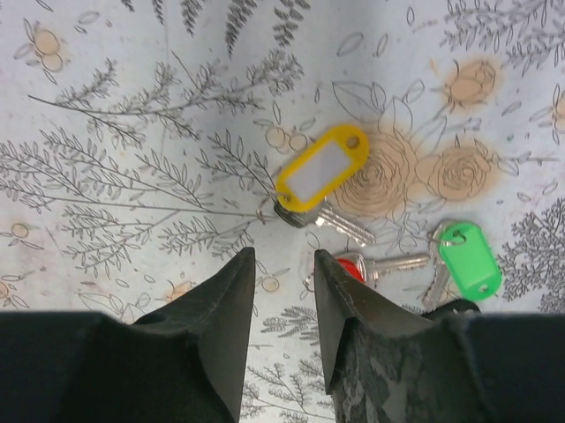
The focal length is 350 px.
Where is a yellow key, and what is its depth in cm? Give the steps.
Pixel: (338, 154)
Edge pixels: (280, 204), (363, 133)
Size in the image = sqrt((363 - 280)^2 + (204 - 133)^2) = 109 px
Actual size: about 5.0 cm
Distance = focal length * actual size / size in the image = 350 * 5.0 / 109 = 16.1 cm
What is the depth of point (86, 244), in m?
0.176
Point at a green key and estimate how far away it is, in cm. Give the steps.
Pixel: (465, 253)
Edge pixels: (449, 271), (490, 250)
Size in the image = sqrt((490 - 449)^2 + (271 - 250)^2) = 46 px
Actual size: about 2.2 cm
Distance = focal length * actual size / size in the image = 350 * 2.2 / 46 = 16.7 cm
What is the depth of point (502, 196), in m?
0.164
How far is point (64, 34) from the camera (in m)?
0.143
